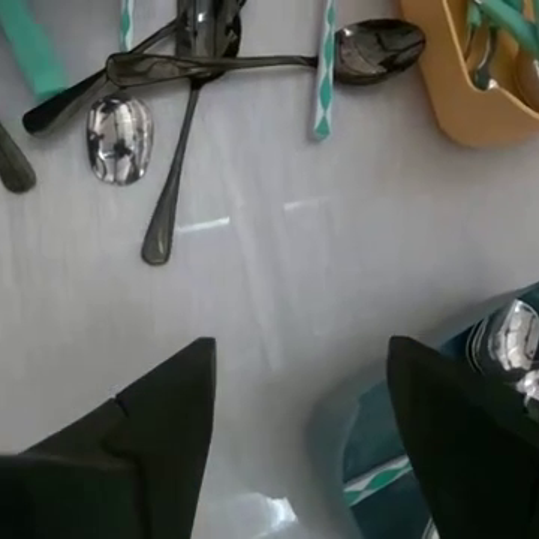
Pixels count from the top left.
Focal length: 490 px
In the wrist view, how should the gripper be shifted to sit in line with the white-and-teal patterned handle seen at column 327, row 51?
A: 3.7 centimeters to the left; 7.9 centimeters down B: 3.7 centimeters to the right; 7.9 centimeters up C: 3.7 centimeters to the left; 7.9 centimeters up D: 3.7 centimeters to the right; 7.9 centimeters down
B
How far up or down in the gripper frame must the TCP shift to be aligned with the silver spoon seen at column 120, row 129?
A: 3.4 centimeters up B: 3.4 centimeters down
A
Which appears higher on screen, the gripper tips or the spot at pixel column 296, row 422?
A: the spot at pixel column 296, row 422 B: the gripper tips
B
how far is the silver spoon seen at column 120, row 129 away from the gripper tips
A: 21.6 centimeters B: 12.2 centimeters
A
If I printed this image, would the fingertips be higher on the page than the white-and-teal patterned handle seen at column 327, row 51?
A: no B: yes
A
